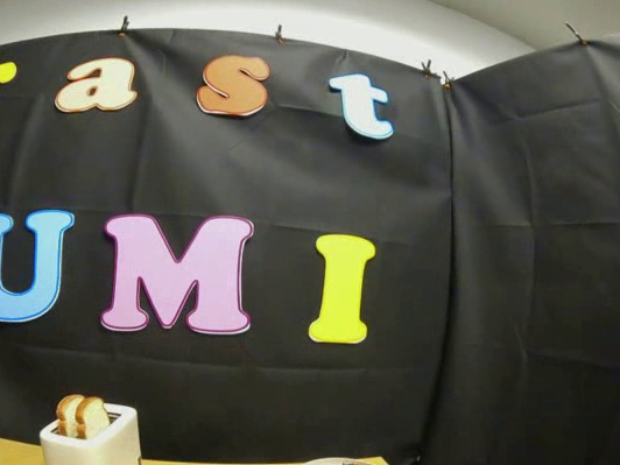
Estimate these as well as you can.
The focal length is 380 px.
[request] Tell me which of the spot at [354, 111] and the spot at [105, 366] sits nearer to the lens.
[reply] The spot at [105, 366].
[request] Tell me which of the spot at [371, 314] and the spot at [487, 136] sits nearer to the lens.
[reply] The spot at [371, 314].
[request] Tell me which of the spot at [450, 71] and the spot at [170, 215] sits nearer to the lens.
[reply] The spot at [170, 215].
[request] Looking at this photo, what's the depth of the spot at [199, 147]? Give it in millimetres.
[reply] 925 mm.
